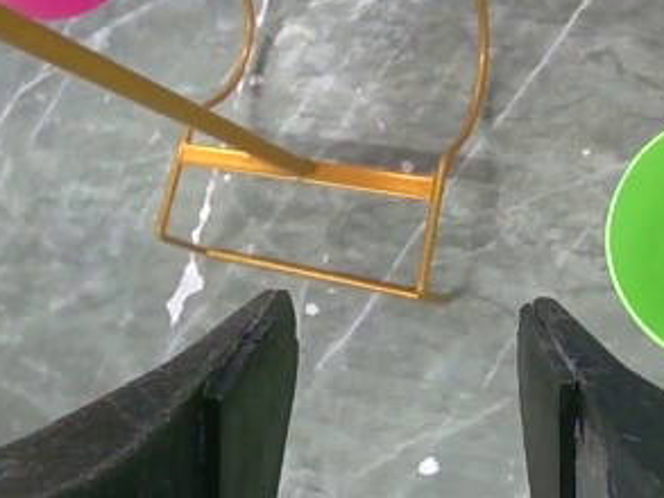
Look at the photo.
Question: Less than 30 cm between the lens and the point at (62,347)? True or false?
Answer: False.

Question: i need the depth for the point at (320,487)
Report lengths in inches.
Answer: Depth: 19.1 in.

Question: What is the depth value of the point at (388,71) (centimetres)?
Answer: 50.0 cm, roughly.

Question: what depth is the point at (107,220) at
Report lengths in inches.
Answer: 22.2 in or so.

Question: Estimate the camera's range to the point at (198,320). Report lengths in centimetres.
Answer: Close to 52.7 cm.

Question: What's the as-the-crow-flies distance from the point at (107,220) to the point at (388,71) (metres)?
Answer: Straight line: 0.198 m.

